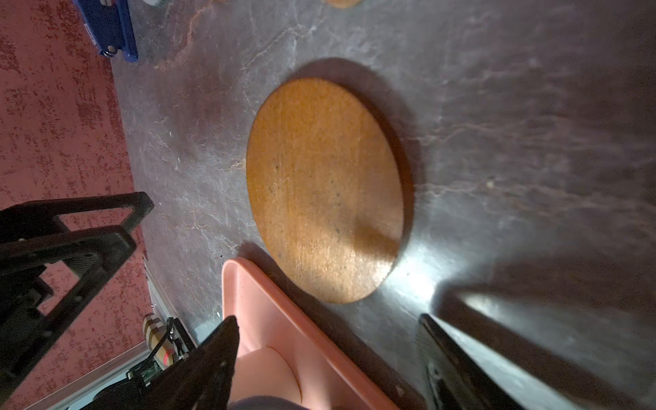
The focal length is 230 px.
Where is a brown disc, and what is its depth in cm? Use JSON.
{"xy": [322, 173], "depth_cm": 11.1}
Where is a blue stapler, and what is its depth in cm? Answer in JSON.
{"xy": [108, 23], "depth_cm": 25.8}
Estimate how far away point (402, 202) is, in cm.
8.8
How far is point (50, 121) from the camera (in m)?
0.383
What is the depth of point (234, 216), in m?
0.203
